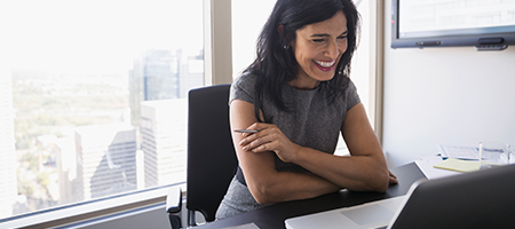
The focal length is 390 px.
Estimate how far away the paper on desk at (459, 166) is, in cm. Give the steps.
Edge pixels: (433, 165), (479, 169)
True span ≈ 18.6 cm
Apparent span = √((479 - 433)² + (169 - 165)²) = 46 px
Depth = focal length × true span / apparent span = 390 × 18.6 / 46 = 157.7 cm
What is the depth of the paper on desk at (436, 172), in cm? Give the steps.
Edge pixels: (414, 161), (461, 173)
True span ≈ 19.5 cm
Apparent span = √((461 - 414)² + (173 - 161)²) = 49 px
Depth = focal length × true span / apparent span = 390 × 19.5 / 49 = 155.2 cm
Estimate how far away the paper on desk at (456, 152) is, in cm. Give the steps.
Edge pixels: (440, 151), (479, 153)
True span ≈ 18.3 cm
Apparent span = √((479 - 440)² + (153 - 151)²) = 39 px
Depth = focal length × true span / apparent span = 390 × 18.3 / 39 = 183.0 cm
